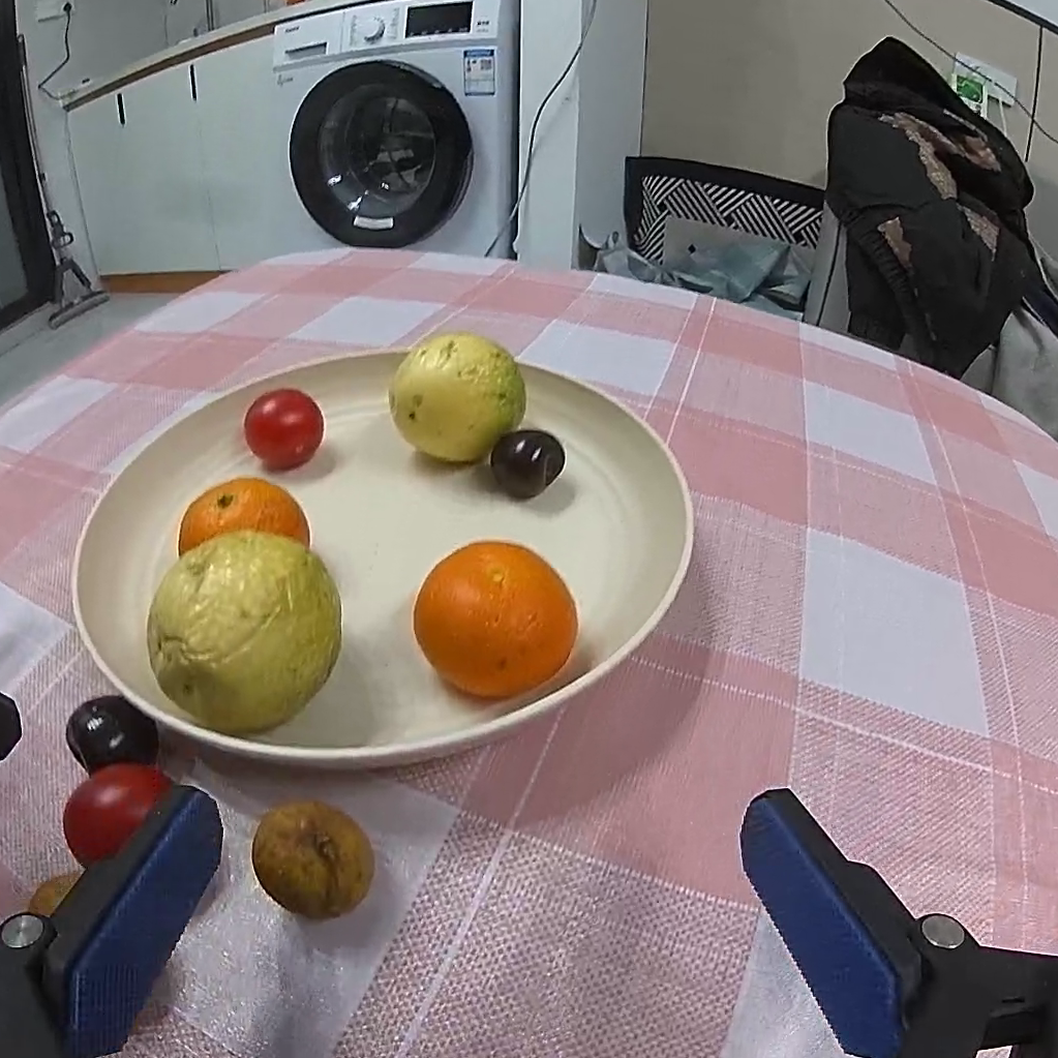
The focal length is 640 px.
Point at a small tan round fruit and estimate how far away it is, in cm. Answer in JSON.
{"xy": [310, 855], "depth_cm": 11.5}
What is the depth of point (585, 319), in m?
0.354
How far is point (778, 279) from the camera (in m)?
1.371
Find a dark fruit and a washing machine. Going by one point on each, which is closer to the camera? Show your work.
Dark fruit: pixel (530, 458), depth ≈ 20.9 cm
Washing machine: pixel (437, 137), depth ≈ 103.3 cm
Depths: 20.9 < 103.3
Answer: dark fruit
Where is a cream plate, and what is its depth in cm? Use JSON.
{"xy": [386, 510], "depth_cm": 21.8}
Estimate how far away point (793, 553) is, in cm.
20.8
